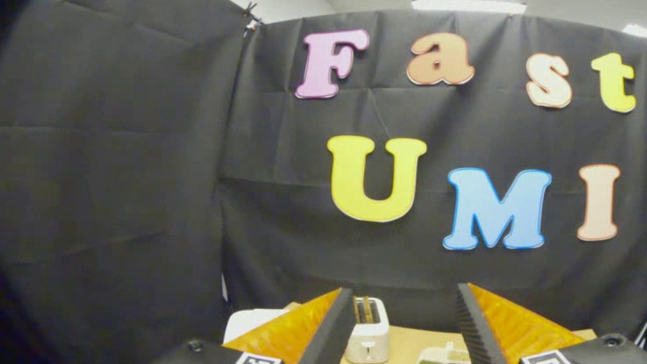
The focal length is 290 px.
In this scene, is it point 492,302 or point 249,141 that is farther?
point 249,141

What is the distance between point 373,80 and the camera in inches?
42.77

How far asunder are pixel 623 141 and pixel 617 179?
0.563ft

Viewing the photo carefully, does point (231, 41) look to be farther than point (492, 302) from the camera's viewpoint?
Yes

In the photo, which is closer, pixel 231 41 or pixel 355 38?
pixel 355 38

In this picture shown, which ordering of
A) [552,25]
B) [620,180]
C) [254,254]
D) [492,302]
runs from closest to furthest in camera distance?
[492,302]
[620,180]
[552,25]
[254,254]

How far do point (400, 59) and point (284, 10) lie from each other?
1963 millimetres

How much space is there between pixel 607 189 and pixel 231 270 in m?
1.72

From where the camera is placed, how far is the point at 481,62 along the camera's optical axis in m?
0.88

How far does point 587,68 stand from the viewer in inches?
25.44

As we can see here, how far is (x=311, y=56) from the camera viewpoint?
1.23 metres

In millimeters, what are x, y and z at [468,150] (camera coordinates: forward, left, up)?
(912, -514, 124)

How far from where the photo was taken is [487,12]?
84.6cm

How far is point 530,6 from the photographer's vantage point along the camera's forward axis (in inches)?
73.15

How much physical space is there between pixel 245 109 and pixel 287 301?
1054 millimetres

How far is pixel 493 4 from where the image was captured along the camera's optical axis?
2012 millimetres

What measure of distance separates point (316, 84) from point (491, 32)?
0.80m

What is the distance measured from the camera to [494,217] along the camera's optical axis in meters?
0.87

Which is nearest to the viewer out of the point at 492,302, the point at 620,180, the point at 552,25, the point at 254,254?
the point at 492,302

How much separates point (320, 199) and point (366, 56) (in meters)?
0.72

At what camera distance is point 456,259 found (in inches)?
36.98

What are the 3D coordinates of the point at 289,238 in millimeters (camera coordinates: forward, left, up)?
(1222, 157, -275)

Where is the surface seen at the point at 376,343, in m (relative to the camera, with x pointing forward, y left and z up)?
(0.712, -0.114, -0.545)
